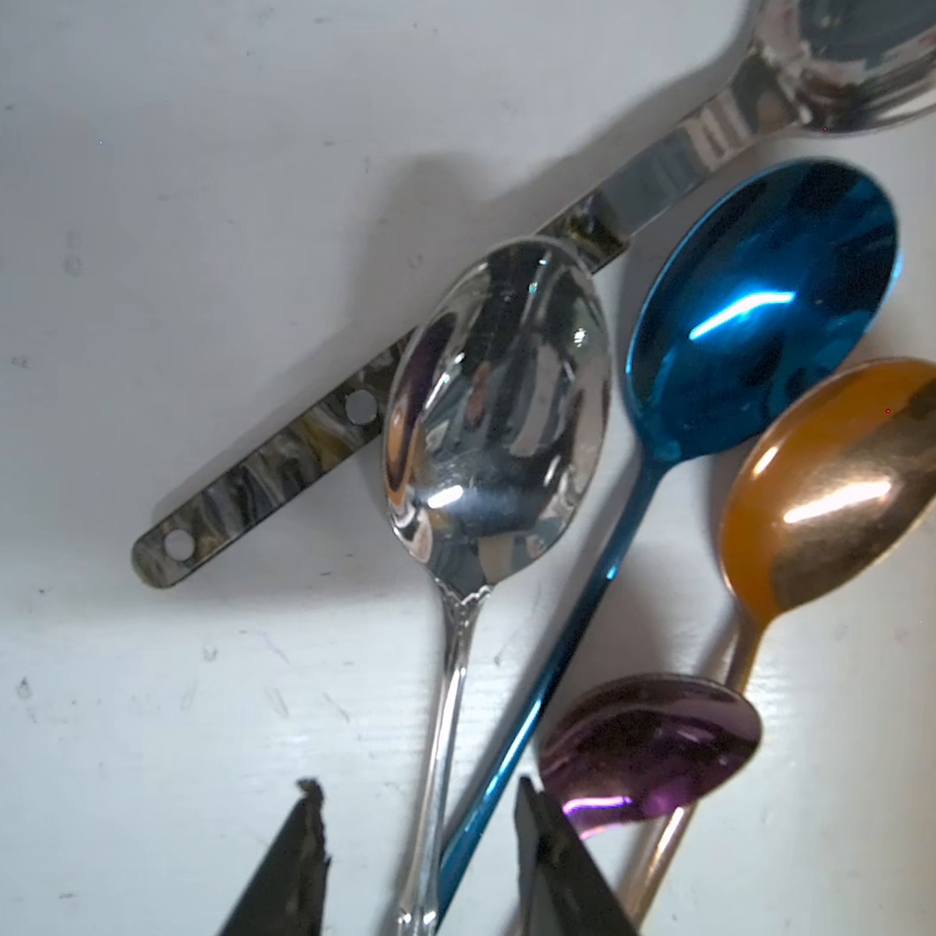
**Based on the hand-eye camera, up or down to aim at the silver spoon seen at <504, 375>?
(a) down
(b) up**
b

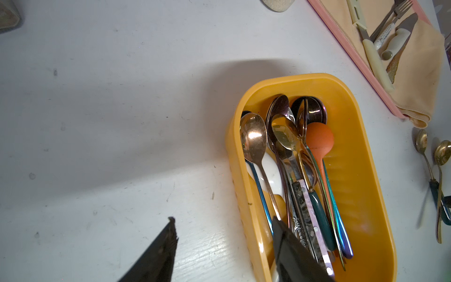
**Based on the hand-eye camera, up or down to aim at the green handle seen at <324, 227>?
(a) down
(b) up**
a

